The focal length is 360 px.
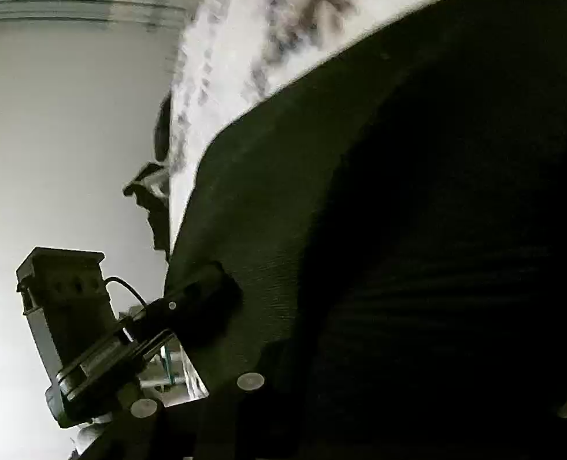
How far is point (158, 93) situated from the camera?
6.329ft

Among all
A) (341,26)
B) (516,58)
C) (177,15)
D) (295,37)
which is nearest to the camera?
(516,58)

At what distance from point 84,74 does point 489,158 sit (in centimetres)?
223.8

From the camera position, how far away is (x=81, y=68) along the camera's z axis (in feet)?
5.59

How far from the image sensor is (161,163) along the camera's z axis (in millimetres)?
1746

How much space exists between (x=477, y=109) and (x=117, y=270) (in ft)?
6.86

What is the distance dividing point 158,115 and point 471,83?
6.351ft

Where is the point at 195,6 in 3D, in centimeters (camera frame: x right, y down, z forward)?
(-29.0, -63.5, 86.3)

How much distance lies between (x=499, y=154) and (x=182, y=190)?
2.461 feet

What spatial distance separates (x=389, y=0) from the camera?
22.4 centimetres

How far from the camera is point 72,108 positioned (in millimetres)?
1706

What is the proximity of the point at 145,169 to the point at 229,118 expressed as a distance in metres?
1.38

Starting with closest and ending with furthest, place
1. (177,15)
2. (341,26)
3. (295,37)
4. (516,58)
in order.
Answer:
(516,58), (341,26), (295,37), (177,15)

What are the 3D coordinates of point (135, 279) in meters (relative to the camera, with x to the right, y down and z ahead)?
(-0.879, 0.289, 1.948)

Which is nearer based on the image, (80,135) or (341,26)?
(341,26)

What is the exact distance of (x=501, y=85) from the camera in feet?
0.33

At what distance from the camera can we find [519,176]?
0.299 feet

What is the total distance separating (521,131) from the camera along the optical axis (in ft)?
0.30

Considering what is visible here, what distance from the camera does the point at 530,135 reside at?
9.0 centimetres

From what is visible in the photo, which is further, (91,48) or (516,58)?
(91,48)

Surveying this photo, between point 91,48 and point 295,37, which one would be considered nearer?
point 295,37

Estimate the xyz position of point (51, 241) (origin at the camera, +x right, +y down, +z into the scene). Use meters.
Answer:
(-1.333, 0.077, 1.704)

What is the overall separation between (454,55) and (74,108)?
2146 mm
